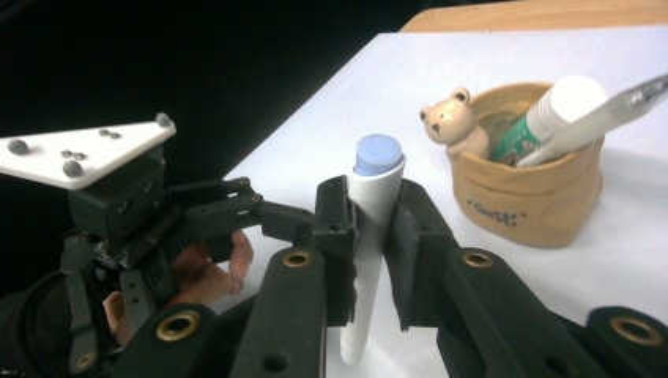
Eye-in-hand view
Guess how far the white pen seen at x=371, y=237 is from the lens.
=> 3.8 inches.
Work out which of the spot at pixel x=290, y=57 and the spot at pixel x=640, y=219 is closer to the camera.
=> The spot at pixel x=640, y=219.
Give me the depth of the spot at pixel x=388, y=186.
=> 3.4 inches.
